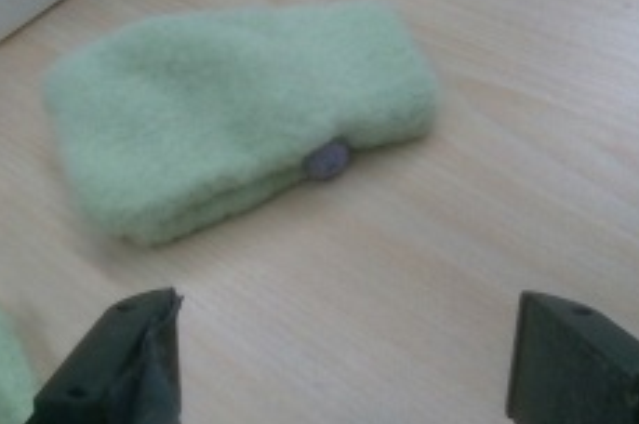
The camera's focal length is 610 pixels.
Actual length of the pale green plush at pixel 193,101, please. Give it in inches.
Answer:
4.5 inches.
width of the pale green plush at pixel 193,101 in inches?
Answer:
2.3 inches.
At what distance from the camera does the pale green plush at pixel 193,101 appear in inches?
Answer:
6.8 inches.
